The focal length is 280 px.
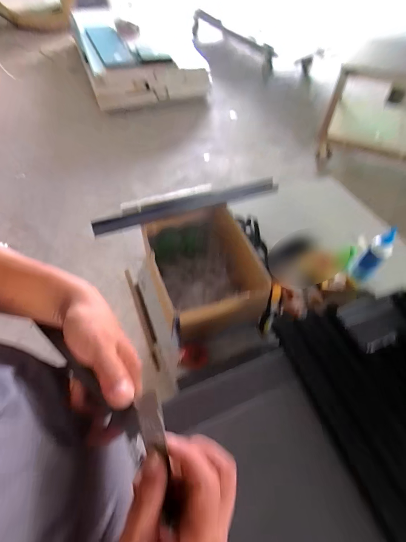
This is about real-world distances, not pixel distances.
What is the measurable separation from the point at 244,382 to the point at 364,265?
59.5cm

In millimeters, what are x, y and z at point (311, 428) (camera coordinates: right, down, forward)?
(168, 244, 436)

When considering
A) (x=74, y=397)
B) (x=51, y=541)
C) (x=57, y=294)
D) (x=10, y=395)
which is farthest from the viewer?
(x=57, y=294)

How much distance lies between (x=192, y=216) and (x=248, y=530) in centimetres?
63.0

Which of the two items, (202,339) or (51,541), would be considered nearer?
(51,541)

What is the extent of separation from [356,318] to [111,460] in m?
0.521

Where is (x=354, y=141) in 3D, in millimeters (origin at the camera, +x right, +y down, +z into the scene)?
(1300, -1106, 2409)

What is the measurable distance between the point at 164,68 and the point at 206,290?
2.329m

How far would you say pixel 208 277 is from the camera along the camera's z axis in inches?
32.11

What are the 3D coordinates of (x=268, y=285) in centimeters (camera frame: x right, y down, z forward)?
(14.8, 3.2, 64.0)

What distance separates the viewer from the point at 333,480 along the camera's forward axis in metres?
0.410

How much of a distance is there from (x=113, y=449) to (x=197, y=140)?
278.7 cm

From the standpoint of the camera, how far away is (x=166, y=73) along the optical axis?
2359 mm

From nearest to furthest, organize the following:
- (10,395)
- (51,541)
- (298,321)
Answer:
(51,541)
(10,395)
(298,321)

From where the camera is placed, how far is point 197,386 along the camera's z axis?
0.477 meters

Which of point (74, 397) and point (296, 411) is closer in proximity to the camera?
point (74, 397)

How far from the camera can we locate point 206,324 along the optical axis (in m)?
0.694

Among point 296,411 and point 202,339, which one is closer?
point 296,411

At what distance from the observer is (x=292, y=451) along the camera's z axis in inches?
17.08

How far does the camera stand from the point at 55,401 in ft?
0.869

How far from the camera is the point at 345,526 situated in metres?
0.381

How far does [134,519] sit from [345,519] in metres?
0.354

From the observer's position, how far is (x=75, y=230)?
2.350m
